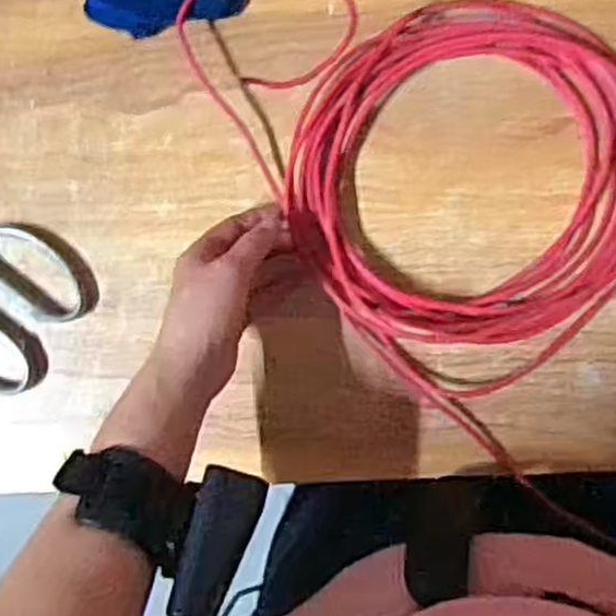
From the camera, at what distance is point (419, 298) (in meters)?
0.495

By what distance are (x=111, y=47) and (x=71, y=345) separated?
0.210 metres

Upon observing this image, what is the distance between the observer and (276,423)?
525mm

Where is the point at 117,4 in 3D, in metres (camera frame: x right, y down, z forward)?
(-0.133, -0.212, 0.497)

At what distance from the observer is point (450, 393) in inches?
20.00

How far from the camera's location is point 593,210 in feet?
1.583

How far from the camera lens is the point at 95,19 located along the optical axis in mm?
502

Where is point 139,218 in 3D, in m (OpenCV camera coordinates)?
(-0.118, -0.066, 0.527)

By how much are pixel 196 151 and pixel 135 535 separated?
25.3 cm

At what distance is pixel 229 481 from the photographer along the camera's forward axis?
16.19 inches

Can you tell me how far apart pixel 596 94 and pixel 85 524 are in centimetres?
38.9

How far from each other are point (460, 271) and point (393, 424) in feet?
0.359

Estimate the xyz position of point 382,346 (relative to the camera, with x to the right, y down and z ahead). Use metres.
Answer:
(0.050, 0.022, 0.506)

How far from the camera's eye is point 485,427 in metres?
0.508

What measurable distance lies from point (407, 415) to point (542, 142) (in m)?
0.201

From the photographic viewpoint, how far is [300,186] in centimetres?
49.3

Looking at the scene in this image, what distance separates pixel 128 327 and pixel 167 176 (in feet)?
0.351

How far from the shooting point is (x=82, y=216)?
0.530 metres
